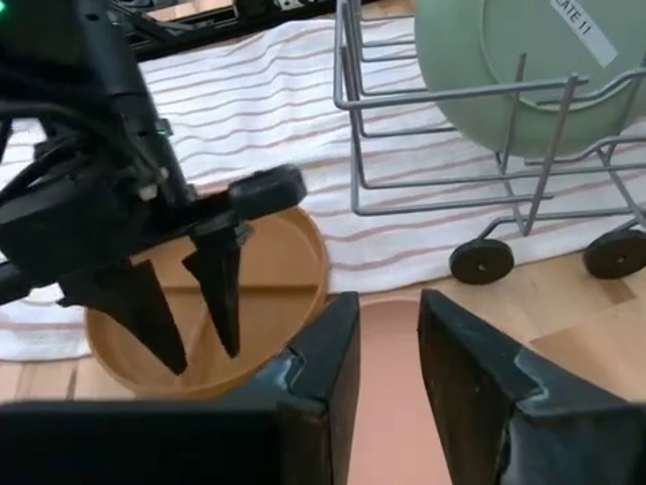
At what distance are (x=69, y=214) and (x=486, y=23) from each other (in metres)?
0.266

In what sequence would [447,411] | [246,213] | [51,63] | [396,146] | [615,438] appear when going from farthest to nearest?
[396,146], [246,213], [51,63], [447,411], [615,438]

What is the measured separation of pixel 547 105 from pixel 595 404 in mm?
292

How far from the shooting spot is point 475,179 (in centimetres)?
34.7

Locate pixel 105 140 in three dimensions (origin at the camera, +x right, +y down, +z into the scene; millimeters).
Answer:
(-97, -46, 203)

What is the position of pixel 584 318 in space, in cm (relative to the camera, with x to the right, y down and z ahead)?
(18.1, 5.3, 28.9)

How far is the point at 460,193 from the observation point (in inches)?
14.95

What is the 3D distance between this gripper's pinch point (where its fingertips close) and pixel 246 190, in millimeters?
142

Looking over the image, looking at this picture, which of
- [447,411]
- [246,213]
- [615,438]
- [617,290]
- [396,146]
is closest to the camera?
[615,438]

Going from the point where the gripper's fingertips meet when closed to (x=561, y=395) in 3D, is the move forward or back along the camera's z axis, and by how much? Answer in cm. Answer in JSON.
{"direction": "back", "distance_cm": 5.1}

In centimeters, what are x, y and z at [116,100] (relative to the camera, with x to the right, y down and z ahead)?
(-10.1, -7.0, 22.1)

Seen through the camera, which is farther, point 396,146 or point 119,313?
point 396,146

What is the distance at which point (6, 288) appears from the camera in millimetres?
237

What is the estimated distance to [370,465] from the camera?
258mm

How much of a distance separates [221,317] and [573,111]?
27.5 centimetres

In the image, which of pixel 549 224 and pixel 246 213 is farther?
pixel 549 224

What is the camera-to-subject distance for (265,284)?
0.343 m

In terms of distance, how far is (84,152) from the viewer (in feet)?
0.676

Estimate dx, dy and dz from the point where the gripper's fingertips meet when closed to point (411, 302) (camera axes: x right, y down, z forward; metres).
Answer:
(0.048, 0.025, 0.212)

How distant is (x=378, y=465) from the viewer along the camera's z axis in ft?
0.845

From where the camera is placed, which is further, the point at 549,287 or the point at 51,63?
the point at 549,287

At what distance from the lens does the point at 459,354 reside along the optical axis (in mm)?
78

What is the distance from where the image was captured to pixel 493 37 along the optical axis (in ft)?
0.920

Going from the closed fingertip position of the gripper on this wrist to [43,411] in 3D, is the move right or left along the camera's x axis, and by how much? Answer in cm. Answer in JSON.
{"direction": "left", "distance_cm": 4.2}

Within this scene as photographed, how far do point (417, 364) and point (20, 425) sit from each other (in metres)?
0.276

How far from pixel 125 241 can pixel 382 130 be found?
1.013 feet

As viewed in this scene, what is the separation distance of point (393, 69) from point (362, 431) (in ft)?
1.374
